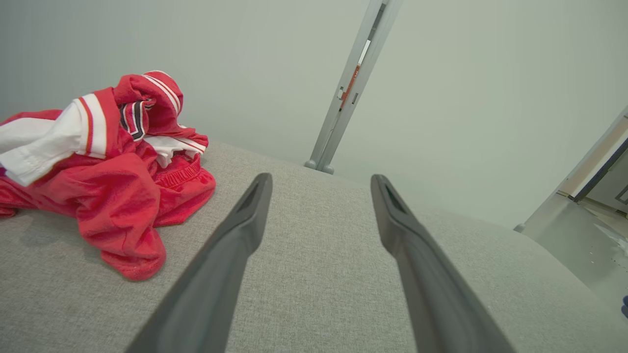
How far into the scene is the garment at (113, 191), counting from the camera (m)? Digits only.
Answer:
0.200
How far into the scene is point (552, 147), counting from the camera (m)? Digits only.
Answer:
0.856
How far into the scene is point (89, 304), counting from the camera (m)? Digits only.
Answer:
0.177
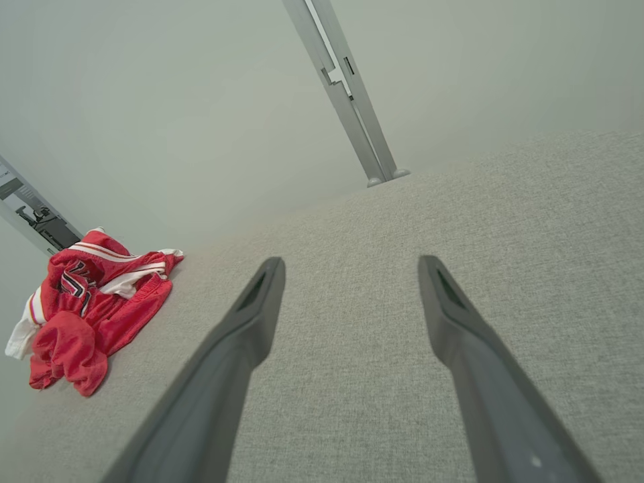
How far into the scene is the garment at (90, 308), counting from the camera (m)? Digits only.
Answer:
0.465
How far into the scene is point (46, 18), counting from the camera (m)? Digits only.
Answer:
0.734
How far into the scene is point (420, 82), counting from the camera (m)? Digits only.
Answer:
0.646
